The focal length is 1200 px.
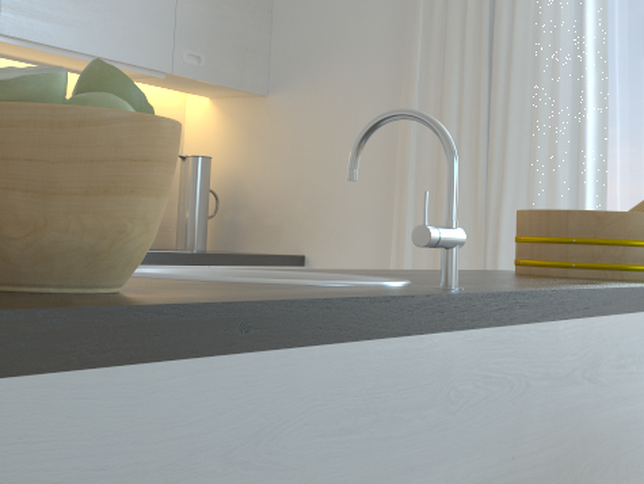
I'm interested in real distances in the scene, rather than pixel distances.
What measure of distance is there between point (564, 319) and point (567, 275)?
0.90 m

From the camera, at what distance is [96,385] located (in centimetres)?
80

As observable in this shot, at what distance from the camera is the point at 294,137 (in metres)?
4.53

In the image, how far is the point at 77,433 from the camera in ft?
2.59

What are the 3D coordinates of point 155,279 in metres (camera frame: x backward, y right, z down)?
(-1.32, -0.18, 0.04)

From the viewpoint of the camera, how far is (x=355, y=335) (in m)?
1.10

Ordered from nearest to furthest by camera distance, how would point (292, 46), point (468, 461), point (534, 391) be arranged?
point (468, 461), point (534, 391), point (292, 46)

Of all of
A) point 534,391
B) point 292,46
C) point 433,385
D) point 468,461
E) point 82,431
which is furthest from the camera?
point 292,46

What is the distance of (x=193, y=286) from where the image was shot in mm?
1179

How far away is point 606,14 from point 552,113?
0.38 meters

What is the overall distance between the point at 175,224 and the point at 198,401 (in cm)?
391

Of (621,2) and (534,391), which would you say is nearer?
(534,391)

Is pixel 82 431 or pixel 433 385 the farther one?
pixel 433 385

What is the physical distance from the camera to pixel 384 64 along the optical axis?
4.34 metres

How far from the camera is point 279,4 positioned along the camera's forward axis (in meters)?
4.58

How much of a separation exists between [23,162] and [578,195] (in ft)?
10.4

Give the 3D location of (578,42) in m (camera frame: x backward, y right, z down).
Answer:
(-3.92, 0.85, -0.66)

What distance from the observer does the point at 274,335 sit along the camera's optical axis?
982 millimetres

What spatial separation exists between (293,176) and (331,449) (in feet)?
11.4

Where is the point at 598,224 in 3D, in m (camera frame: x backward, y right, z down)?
(-2.44, 0.56, -0.04)

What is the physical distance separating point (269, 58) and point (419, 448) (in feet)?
11.5

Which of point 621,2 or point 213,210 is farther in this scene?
point 213,210

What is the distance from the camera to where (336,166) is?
14.5 ft
